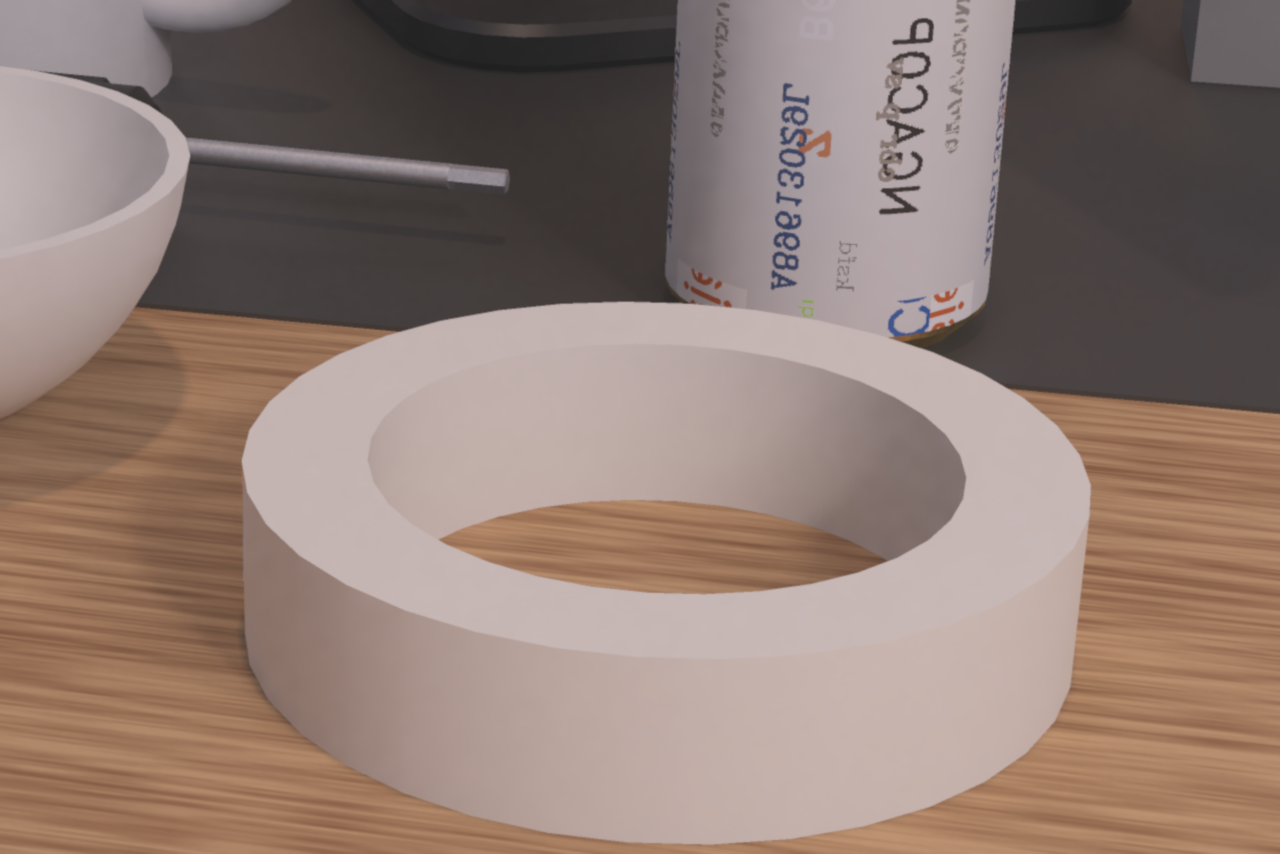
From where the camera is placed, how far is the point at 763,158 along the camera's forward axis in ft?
1.503

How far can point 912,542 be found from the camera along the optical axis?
403 millimetres

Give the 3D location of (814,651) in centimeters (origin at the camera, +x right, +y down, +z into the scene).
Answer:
(2.0, 2.5, 33.3)

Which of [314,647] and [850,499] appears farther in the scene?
[850,499]

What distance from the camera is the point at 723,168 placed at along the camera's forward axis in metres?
0.463

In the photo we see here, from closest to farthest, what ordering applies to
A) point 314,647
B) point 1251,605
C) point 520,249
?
point 314,647 < point 1251,605 < point 520,249

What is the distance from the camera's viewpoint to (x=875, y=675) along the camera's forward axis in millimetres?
337

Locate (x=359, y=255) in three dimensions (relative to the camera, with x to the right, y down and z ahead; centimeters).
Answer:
(-4.8, -2.9, 50.6)

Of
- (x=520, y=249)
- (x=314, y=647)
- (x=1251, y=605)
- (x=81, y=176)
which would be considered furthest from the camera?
(x=520, y=249)

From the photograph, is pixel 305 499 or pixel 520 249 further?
pixel 520 249

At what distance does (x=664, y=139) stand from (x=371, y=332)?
11.1cm

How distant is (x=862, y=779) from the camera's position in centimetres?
34.2

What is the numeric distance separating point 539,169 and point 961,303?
107 millimetres

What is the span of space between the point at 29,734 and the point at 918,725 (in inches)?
4.18

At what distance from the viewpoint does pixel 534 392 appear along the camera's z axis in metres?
0.412

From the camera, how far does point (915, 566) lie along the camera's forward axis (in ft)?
1.160

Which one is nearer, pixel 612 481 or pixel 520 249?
pixel 612 481

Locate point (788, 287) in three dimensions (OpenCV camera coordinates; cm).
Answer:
(2.3, -2.2, 46.4)

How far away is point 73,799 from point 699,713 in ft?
0.241

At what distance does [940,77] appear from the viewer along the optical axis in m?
0.453

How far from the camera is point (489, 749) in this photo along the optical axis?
339mm

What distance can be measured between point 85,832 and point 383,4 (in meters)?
0.318

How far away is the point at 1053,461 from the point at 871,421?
0.031 m
